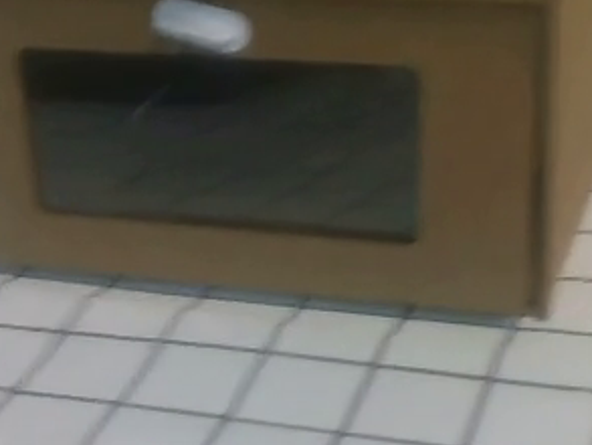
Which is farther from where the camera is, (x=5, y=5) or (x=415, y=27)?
(x=5, y=5)

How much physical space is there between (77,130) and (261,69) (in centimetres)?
9.6

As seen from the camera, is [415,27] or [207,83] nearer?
[415,27]

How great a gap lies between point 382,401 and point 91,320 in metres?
0.150

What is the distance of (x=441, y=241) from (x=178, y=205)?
0.393 ft

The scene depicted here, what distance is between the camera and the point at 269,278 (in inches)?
21.37

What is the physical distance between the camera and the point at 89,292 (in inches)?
22.57

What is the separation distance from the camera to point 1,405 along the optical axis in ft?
1.665

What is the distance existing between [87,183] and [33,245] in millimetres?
50

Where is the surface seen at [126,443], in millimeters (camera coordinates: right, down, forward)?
(-66, 86, 474)

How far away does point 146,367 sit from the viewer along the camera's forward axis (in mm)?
516

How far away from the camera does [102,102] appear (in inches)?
20.90

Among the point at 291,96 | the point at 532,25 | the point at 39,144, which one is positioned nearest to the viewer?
the point at 532,25

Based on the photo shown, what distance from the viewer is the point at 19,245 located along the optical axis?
0.586m

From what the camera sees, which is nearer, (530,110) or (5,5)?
(530,110)

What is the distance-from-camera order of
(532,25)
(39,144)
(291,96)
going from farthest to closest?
(39,144), (291,96), (532,25)

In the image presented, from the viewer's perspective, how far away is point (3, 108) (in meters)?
0.549

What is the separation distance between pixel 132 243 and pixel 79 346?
5.5 cm

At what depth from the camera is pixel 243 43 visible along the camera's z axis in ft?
1.609

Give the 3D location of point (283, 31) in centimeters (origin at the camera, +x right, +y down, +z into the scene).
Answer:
(-0.4, -7.3, 48.0)

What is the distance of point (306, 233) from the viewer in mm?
524

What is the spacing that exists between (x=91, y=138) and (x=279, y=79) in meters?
0.097

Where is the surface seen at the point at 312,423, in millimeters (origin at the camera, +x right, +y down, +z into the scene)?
(6, 78, 470)
